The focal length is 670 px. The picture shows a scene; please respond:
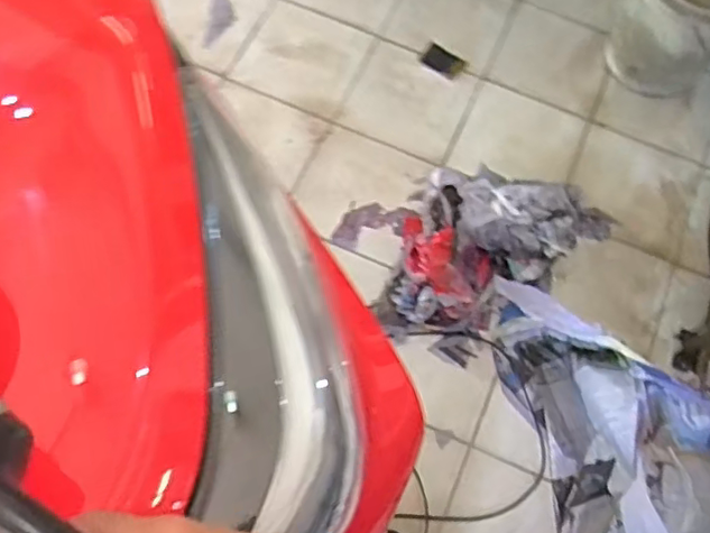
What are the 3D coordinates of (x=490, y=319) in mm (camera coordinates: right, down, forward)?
(295, 114, 1443)

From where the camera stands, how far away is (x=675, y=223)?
157.6 cm

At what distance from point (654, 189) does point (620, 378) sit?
0.545 m

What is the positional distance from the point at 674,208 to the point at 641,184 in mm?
96

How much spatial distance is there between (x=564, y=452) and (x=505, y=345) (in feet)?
0.819

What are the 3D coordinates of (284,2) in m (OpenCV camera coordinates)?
(-0.184, -0.689, 1.772)

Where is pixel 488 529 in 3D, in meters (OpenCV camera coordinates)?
(0.266, 0.522, 1.316)

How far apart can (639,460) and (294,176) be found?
96.8cm

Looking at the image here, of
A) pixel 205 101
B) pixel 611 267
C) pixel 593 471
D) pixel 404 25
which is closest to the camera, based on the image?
pixel 205 101

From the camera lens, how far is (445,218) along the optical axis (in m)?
1.423

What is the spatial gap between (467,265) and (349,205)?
0.308 meters

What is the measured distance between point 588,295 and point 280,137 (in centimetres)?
79.7

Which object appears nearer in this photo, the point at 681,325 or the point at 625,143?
the point at 681,325

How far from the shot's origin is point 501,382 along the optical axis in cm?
141.5

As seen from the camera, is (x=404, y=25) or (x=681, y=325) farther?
(x=404, y=25)

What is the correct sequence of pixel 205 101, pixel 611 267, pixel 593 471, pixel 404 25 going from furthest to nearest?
pixel 404 25 > pixel 611 267 > pixel 593 471 > pixel 205 101

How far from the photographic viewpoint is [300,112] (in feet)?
5.272

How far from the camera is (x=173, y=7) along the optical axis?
1.778m

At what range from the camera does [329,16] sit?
1771 millimetres

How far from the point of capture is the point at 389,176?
159.3 centimetres

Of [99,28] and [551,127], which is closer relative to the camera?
[99,28]

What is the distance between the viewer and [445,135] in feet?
5.380

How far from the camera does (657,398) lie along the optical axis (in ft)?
4.116
